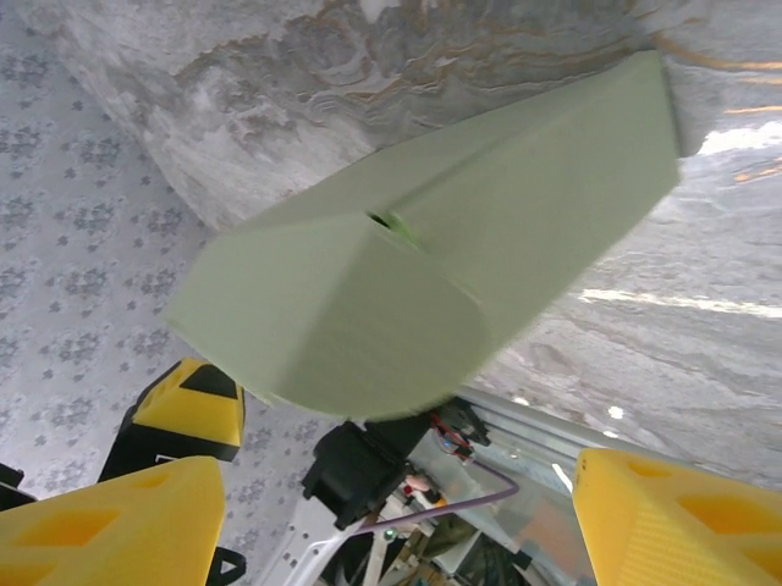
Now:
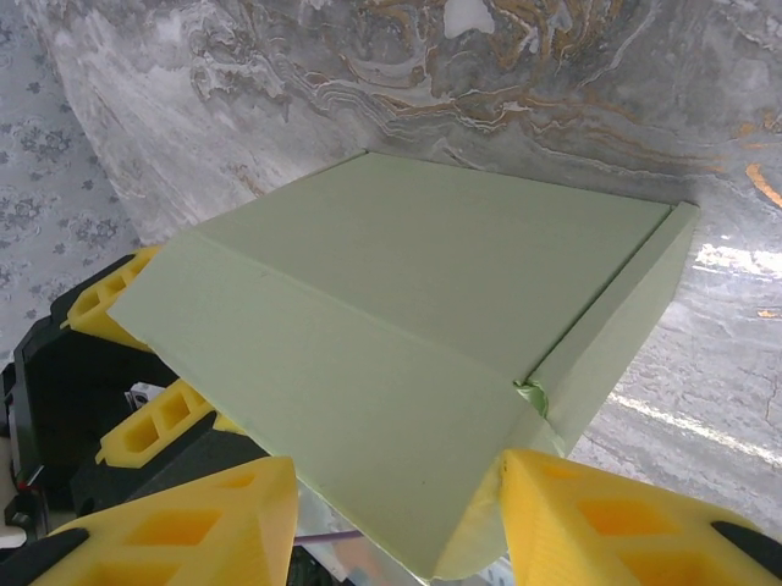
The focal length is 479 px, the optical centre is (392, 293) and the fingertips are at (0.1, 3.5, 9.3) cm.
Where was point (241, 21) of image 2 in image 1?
[239, 73]
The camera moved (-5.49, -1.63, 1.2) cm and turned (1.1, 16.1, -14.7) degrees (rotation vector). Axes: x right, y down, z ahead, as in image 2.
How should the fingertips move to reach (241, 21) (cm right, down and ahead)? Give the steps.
In image 1: (239, 73)
Lens distortion: small
With the camera's turn undone = (239, 73) rotated by (-1.1, -16.1, 14.7) degrees = (147, 4)
Shift in x = 147 - 241 = -94 px
Pixels from centre = 147 - 392 = -245 px
Depth = (focal length × move right - pixels from centre × move ahead) / shift = (479 × (-5.49) - (-245) × 1.2) / (-94) = (-2629.71 - (-294)) / (-94) = -2335.71 / (-94) = 24.8 cm
Right of the camera ≈ -8.0 cm
Down from the camera ≈ -14.2 cm
Offset = (right, down, depth) - fingertips = (-8.0, -14.2, 24.8) - (0.1, 3.5, 9.3) = (-8.1, -17.7, 15.5) cm
Between the fingers? no
